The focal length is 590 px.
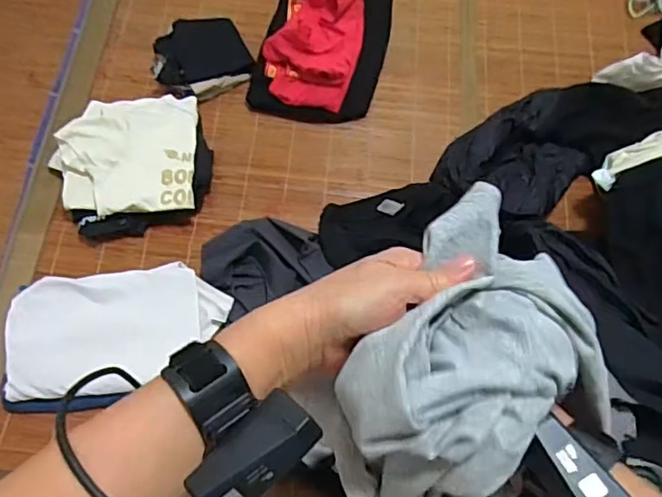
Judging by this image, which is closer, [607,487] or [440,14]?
[607,487]

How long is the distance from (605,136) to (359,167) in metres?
0.433

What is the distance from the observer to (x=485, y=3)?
3.919 ft

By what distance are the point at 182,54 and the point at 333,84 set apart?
0.272 m

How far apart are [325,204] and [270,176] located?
108mm

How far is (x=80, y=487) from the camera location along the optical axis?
28.5 cm

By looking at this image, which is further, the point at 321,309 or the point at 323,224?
the point at 323,224

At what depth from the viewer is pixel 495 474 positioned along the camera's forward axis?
308mm

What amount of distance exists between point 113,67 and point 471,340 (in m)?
0.985

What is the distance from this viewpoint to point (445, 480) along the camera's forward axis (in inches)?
12.82

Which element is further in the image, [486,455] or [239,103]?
[239,103]

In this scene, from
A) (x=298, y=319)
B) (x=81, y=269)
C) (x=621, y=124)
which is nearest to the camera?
(x=298, y=319)

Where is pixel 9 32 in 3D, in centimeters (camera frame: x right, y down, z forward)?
(-95.6, -64.3, 175.7)

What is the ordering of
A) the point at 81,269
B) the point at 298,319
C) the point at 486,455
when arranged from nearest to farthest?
the point at 486,455 < the point at 298,319 < the point at 81,269

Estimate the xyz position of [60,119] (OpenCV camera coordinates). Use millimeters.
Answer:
(-475, -226, 1033)

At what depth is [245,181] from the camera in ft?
3.308

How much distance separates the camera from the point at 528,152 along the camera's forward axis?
99.8 cm

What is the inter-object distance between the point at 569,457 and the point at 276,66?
2.784ft

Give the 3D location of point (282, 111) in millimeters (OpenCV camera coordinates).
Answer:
(-88, -245, 1060)

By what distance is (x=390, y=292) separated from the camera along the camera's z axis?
347mm

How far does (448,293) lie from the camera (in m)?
0.330

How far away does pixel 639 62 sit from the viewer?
102.4 centimetres

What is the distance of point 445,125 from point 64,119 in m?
0.674
